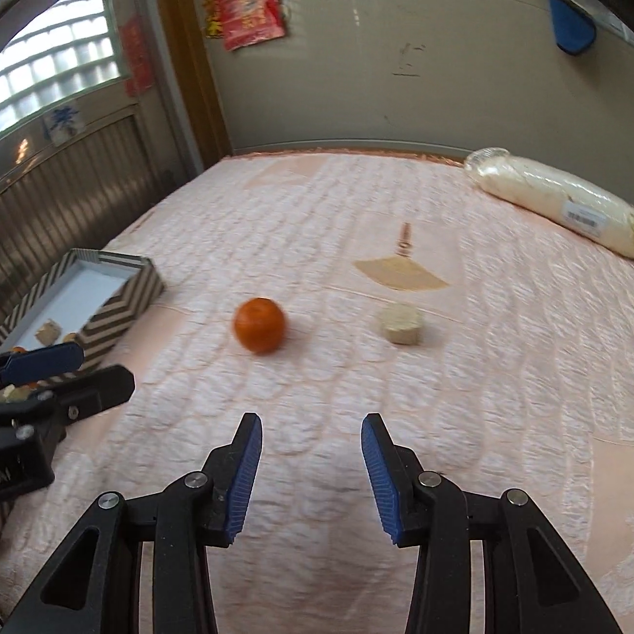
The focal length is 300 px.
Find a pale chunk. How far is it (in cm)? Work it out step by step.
Location: (403, 323)
Edge pixels: (401, 303), (401, 345)
Span in pixels = 345 - 303 = 42 px
True span ≈ 2.6 cm
Distance from the camera = focal length * true span / span in pixels = 300 * 2.6 / 42 = 18.6 cm
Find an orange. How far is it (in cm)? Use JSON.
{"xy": [259, 325], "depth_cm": 17.4}
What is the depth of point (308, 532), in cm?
11.9
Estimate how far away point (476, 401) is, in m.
0.15
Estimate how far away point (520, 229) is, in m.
0.24
